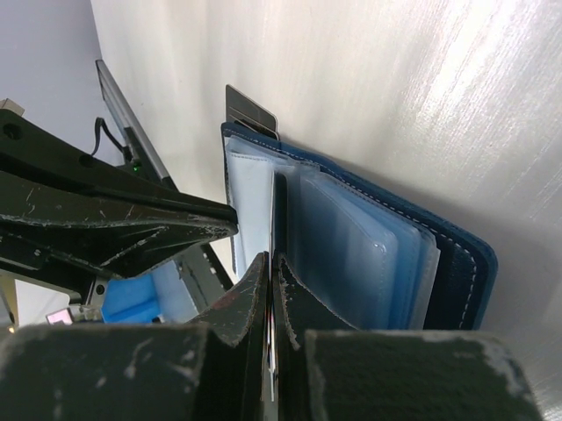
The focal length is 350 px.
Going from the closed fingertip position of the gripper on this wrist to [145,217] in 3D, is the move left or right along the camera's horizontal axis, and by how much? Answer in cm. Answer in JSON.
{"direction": "left", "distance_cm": 6.4}

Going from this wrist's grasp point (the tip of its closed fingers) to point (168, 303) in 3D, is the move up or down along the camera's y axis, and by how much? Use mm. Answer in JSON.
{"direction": "down", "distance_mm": 146}

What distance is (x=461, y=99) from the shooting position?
0.08 meters

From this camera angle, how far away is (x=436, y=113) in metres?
0.09

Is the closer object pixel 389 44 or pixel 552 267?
pixel 552 267

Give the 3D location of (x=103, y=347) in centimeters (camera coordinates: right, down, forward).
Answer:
(-1.7, 1.3, 3.2)

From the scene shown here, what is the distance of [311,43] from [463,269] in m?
0.09

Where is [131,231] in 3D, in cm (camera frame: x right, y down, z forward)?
(-8.2, 1.0, 18.8)

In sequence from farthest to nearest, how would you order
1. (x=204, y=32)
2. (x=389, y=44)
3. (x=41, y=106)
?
(x=41, y=106), (x=204, y=32), (x=389, y=44)

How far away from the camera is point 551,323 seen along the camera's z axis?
0.260ft

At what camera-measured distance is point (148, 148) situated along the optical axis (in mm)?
410

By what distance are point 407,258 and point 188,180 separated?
0.25 meters

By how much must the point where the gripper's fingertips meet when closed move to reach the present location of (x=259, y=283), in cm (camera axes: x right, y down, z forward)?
(-0.3, 0.1, -4.5)

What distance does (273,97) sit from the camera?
0.15 metres

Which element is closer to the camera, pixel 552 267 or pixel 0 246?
pixel 552 267

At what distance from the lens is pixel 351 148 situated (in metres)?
0.12

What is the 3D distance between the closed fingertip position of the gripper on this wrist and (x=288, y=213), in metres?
0.02

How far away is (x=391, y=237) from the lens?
3.93 inches

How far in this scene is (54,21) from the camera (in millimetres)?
540

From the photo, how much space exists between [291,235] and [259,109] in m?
0.06

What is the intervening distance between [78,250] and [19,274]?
1.14 inches

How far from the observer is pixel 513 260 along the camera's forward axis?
0.272 ft

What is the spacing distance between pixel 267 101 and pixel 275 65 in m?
0.02

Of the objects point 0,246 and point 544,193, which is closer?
point 544,193

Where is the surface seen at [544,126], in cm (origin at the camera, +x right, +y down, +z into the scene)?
(5.4, -1.8, 7.0)

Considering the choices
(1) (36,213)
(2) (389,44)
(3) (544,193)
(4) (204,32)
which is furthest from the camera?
(4) (204,32)
